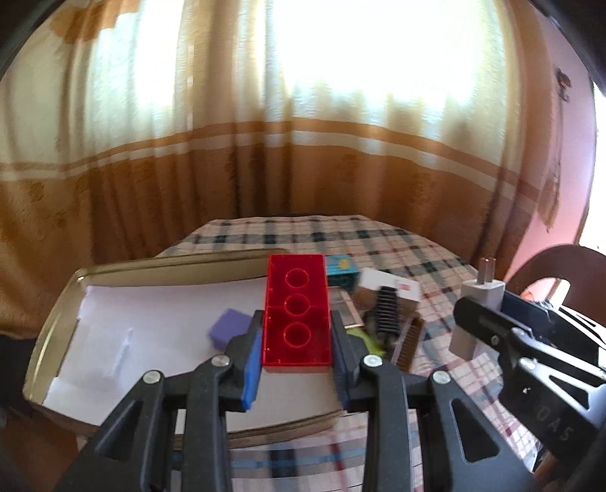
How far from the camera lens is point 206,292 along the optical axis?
0.26 m

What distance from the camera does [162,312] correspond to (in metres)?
0.23

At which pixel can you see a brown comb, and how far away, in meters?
[410,340], 0.207 meters

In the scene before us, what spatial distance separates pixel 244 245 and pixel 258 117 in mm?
361

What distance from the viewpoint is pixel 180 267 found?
25.3 cm

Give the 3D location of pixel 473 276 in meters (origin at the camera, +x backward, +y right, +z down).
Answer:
(-0.298, 0.290, 0.029)

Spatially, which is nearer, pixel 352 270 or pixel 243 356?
pixel 243 356

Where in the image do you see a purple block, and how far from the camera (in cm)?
(227, 327), 19.8 cm

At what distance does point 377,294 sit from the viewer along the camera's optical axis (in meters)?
0.23

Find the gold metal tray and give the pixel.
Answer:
(56, 326)

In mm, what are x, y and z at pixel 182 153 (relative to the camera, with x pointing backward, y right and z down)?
(-566, -332, -310)

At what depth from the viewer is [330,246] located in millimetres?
373

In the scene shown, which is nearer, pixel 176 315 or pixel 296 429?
pixel 296 429

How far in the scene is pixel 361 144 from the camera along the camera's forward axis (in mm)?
447

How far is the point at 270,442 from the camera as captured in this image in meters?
0.13

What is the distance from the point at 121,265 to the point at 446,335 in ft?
1.32

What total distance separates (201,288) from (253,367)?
209mm

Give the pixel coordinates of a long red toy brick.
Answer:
(296,306)

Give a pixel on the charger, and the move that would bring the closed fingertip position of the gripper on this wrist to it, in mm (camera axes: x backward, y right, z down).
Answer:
(484, 291), offset (32, 107, -16)

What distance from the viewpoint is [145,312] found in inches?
8.66

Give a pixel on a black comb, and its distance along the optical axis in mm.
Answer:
(386, 310), 204 mm

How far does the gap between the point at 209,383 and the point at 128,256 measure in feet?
3.92

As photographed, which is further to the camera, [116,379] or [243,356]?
[116,379]
